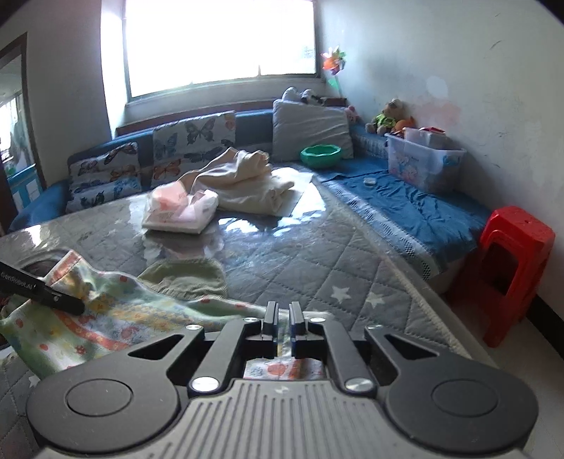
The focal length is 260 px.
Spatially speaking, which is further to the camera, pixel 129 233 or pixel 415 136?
pixel 415 136

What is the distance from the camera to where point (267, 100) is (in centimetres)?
215.3

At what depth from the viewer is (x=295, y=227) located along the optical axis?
15.70 inches

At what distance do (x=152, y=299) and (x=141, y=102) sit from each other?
260.2 centimetres

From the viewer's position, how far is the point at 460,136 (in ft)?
3.785

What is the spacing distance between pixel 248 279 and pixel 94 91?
2.168m

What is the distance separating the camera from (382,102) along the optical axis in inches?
68.23

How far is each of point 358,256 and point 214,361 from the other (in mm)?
288

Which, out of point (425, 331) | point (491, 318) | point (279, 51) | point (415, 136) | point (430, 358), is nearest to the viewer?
point (430, 358)

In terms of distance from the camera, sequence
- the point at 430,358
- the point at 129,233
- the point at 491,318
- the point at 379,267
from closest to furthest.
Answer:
the point at 430,358, the point at 379,267, the point at 129,233, the point at 491,318

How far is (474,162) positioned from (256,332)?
1.554 m

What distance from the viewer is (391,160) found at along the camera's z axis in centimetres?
143.4

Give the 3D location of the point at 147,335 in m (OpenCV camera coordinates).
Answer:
(-0.121, 0.082, 0.204)

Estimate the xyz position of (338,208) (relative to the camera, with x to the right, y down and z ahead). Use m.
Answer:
(0.099, -0.061, 0.444)

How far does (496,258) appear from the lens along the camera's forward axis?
84.7cm

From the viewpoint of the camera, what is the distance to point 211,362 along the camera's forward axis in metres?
0.066

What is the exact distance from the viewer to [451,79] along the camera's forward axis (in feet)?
3.478

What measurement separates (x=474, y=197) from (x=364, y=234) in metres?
1.276

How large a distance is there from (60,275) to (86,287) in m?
0.034

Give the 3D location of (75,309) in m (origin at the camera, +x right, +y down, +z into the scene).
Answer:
(-0.193, 0.061, 0.184)

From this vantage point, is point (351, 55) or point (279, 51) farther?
point (279, 51)

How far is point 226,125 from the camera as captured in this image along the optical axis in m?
1.709

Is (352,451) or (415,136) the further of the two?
(415,136)
